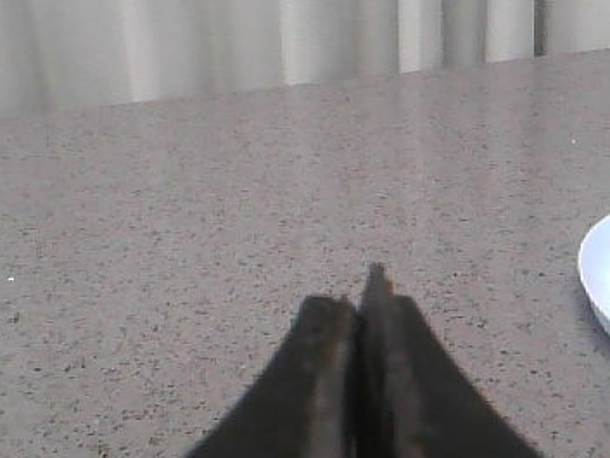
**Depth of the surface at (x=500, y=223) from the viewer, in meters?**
0.496 meters.

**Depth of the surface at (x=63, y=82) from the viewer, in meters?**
0.738 meters.

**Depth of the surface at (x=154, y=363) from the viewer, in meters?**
0.404 meters.

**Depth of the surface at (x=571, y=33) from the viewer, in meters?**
0.803 meters.

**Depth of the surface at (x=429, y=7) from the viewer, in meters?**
0.746 meters.

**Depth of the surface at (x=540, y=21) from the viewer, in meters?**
0.799 meters.

